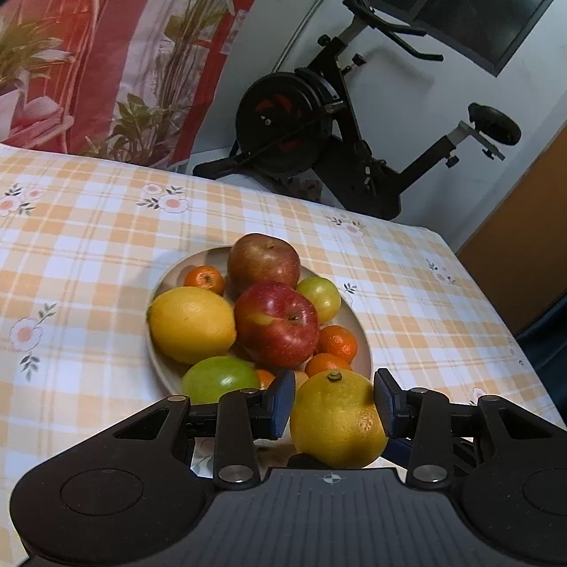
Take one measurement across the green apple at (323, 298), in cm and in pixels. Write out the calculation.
Actual span ~ 4.2 cm
Opposite edges: (308, 277), (335, 315)
Apparent span = sqrt((335 - 308)**2 + (315 - 277)**2) = 47 px
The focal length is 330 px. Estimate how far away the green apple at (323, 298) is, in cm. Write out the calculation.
Distance = focal length * actual span / apparent span = 330 * 4.2 / 47 = 29.5 cm
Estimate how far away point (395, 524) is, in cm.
4.7
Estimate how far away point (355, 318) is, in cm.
32.4
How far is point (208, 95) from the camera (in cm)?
78.9
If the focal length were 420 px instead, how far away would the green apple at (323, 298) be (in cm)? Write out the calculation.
Distance = focal length * actual span / apparent span = 420 * 4.2 / 47 = 37.5 cm
